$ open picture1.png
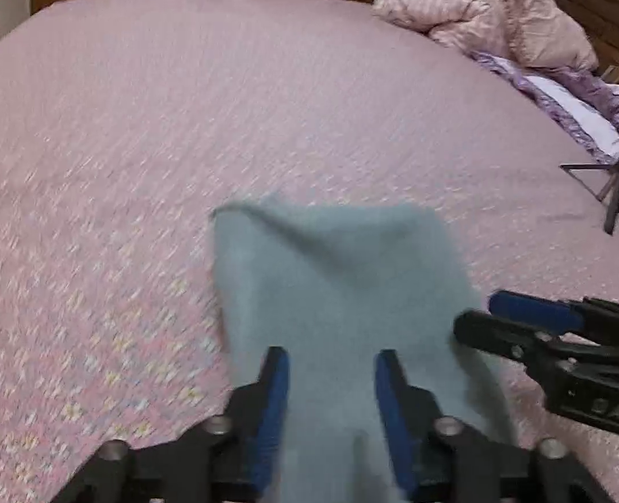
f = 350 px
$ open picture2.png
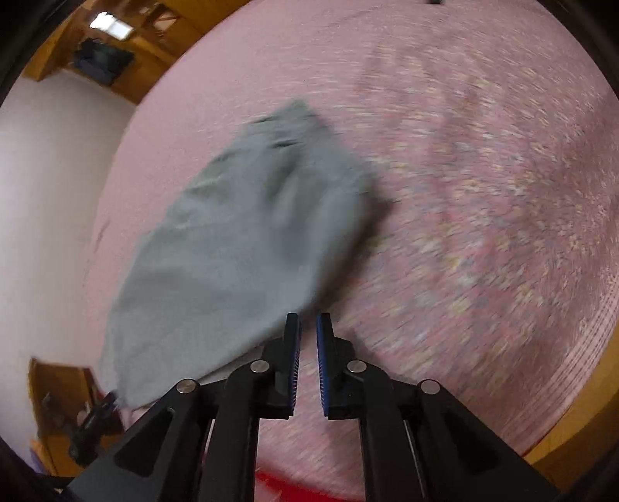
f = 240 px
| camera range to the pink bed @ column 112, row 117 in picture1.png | 34.6 cm |
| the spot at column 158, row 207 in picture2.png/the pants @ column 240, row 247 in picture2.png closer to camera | the pants @ column 240, row 247 in picture2.png |
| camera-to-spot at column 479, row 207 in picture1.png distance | 37.1 cm |
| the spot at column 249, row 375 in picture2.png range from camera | 7.3 cm |
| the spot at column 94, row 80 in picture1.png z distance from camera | 40.2 cm |
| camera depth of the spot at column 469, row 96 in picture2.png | 11.4 cm |
